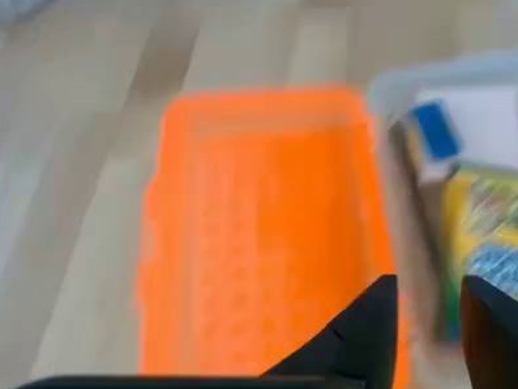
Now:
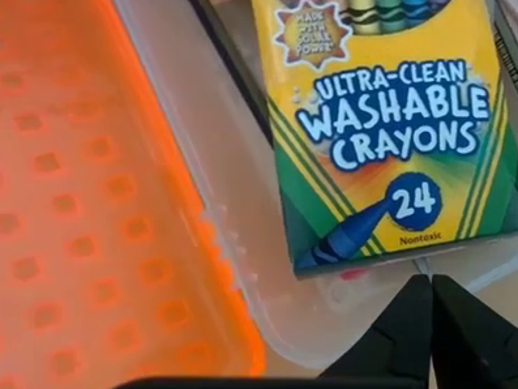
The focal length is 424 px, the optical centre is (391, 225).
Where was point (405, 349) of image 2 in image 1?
on the gripper
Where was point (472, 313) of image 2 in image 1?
on the gripper
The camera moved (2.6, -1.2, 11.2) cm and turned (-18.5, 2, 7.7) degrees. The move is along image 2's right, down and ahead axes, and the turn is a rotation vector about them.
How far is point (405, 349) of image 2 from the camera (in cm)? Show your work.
Same point in image 1: it moves with the camera, so can't triangulate
Estimated depth ≈ 6.7 cm
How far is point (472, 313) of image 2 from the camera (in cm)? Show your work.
Same point in image 1: it moves with the camera, so can't triangulate
Estimated depth ≈ 8.1 cm
